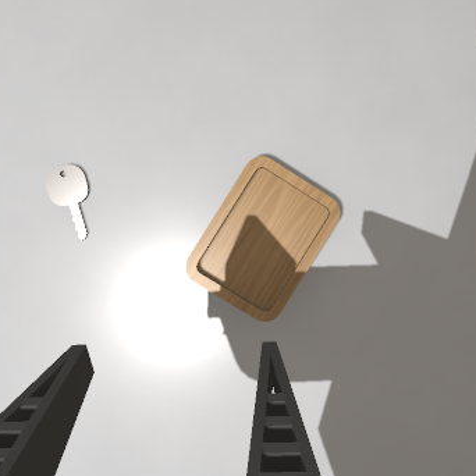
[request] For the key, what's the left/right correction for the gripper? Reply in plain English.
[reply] 107mm left or so.
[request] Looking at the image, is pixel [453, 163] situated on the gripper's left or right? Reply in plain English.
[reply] Right, I think.
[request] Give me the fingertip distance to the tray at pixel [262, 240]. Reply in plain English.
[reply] About 189mm straight-line.
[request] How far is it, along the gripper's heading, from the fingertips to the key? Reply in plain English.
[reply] Roughly 185mm.
